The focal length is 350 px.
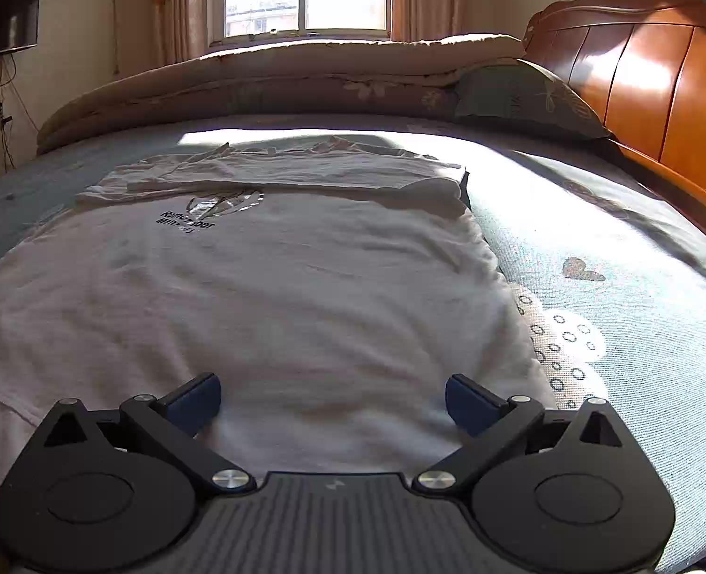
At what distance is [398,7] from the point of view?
175.8 centimetres

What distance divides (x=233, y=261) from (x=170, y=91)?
40.90 inches

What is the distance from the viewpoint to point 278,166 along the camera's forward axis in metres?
0.41

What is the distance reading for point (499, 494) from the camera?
50mm

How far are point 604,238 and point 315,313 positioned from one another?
0.30 metres

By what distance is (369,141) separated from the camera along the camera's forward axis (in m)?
0.53

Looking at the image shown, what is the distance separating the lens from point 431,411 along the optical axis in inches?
5.42

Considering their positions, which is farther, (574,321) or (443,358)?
(574,321)

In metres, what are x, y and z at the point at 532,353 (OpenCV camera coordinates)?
(0.092, 0.033, 0.161)

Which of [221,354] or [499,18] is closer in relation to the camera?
[221,354]

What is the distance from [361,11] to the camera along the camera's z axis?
1.96 meters

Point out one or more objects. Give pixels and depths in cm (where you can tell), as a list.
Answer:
- rolled quilt (277,83): 86.6 cm
- pillow (525,97): 70.5 cm
- window (304,3)

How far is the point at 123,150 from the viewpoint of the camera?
0.59 metres

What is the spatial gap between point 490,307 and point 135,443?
184mm

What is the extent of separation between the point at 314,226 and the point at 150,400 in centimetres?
20.1

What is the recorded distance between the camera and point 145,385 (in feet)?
0.46

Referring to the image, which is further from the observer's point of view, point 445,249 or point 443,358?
point 445,249

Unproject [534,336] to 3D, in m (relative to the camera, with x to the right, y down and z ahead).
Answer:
(0.103, 0.027, 0.177)
